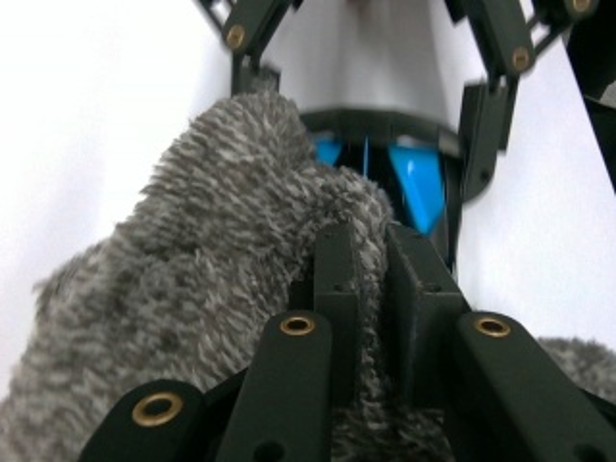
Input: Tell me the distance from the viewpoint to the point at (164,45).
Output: 20.4 centimetres
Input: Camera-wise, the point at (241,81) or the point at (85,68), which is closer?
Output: the point at (241,81)
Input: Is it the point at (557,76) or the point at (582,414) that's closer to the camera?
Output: the point at (582,414)
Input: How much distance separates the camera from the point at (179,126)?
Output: 18.6 centimetres
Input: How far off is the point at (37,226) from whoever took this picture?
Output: 17.1 centimetres
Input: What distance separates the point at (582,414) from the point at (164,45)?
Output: 21.7 centimetres
